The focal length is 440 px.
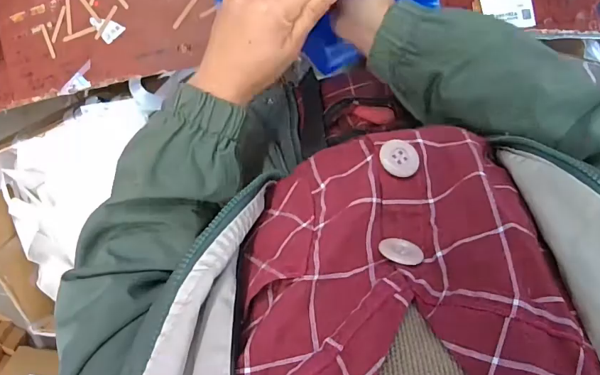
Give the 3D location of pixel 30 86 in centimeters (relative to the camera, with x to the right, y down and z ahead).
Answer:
(-35.4, -13.7, 48.9)

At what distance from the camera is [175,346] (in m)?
0.18

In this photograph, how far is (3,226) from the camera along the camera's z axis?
802 millimetres

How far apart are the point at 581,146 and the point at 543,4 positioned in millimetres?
327

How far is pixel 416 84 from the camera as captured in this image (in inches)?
12.62

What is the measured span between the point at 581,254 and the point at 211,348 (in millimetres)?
184

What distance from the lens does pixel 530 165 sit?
228mm

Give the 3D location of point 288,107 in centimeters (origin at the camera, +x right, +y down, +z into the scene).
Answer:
(-1.2, -8.6, 46.6)

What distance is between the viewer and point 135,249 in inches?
12.43

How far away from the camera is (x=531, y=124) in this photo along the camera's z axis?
28.9 cm

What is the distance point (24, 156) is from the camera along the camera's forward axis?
0.78 m

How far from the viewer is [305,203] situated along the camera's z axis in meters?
0.27

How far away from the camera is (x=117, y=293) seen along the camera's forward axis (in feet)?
0.91

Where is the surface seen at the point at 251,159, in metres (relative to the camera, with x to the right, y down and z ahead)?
(-0.045, -0.027, 0.405)
